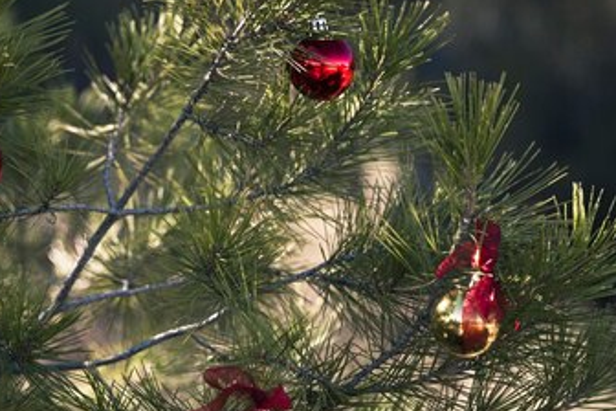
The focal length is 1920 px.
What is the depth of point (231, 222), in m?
1.505
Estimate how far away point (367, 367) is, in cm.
148.0
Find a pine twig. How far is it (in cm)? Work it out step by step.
Pixel: (147, 166)
Endpoints: (44, 316), (246, 19)
Apparent size = sqrt((246 - 44)^2 + (316 - 19)^2) = 359 px
Real size ≈ 29.1 cm
Distance = focal length * real size / apparent size = 1920 * 29.1 / 359 = 155.6 cm
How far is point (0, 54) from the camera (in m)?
1.460
